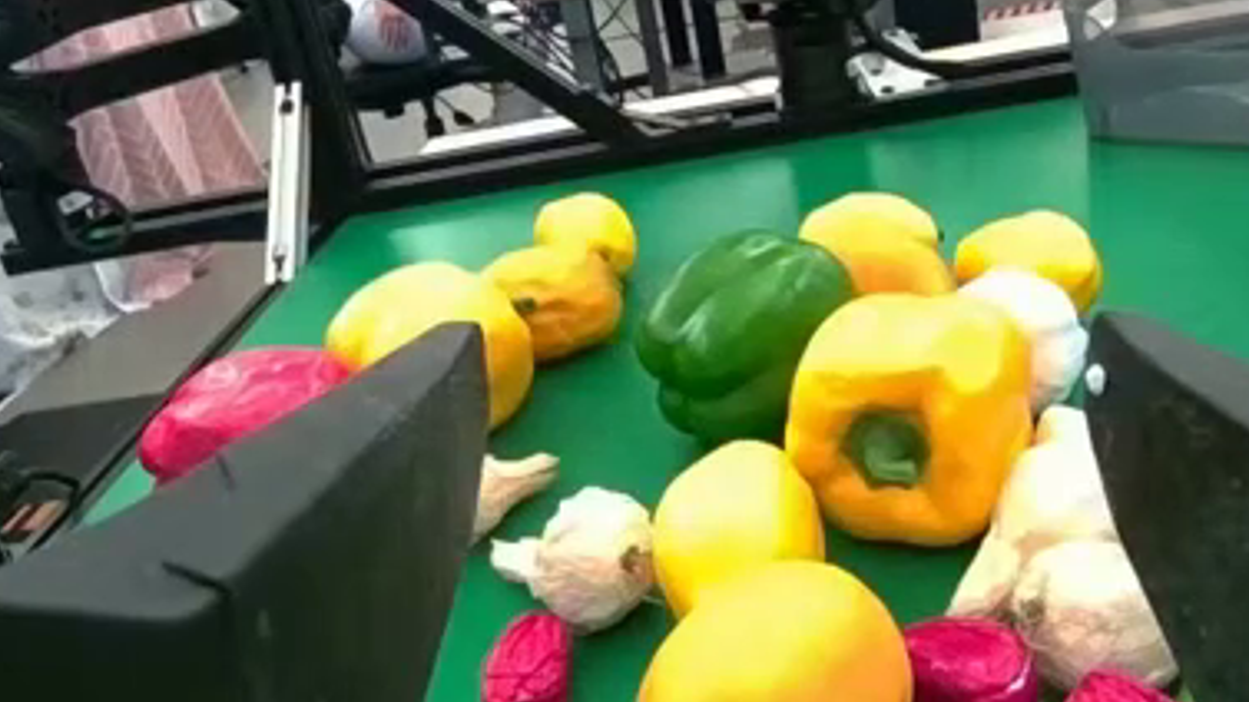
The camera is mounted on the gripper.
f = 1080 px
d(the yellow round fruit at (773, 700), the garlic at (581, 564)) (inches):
4
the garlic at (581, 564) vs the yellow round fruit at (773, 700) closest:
yellow round fruit
